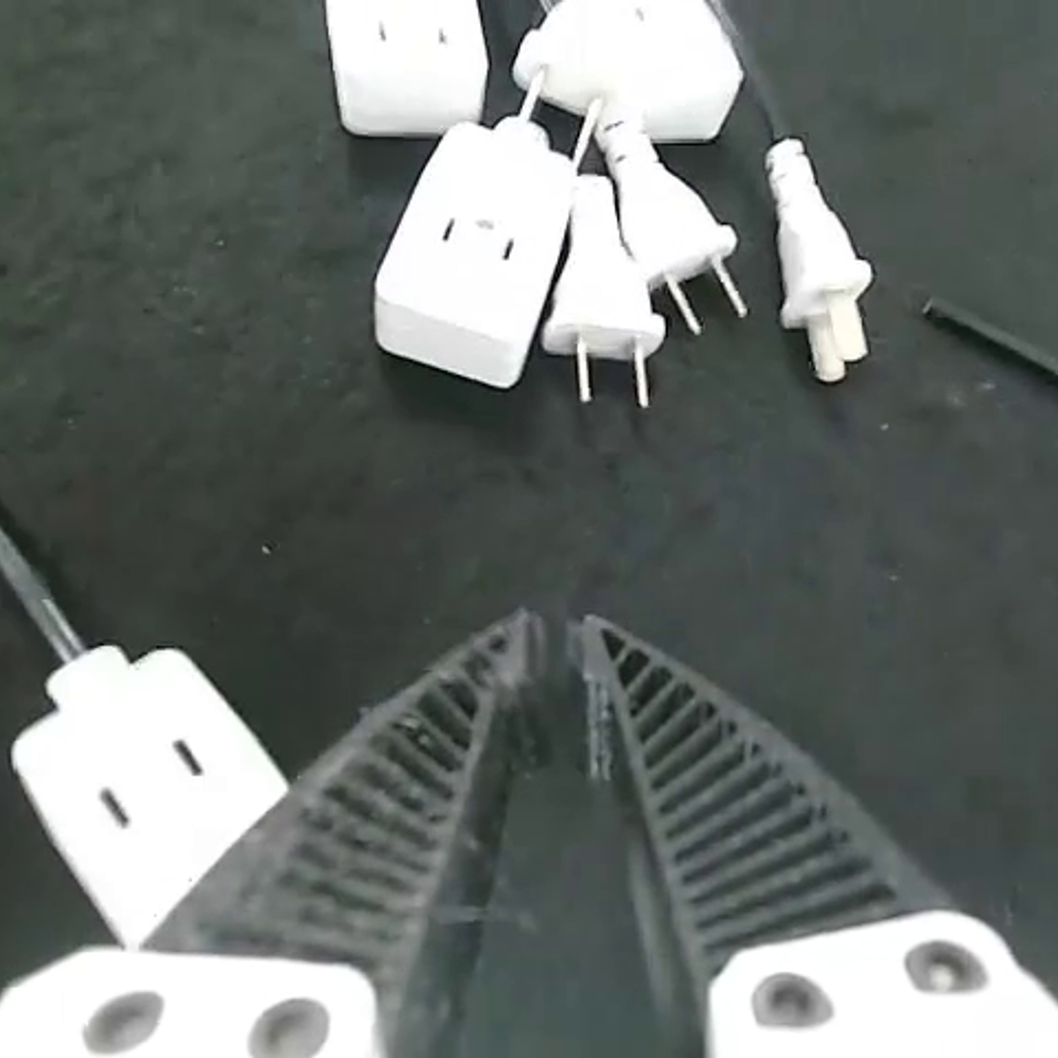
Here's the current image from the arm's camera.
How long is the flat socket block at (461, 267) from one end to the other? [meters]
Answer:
about 0.056 m
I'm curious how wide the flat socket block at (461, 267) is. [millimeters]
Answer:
about 31 mm
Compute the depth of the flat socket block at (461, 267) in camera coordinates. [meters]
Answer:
about 0.191 m
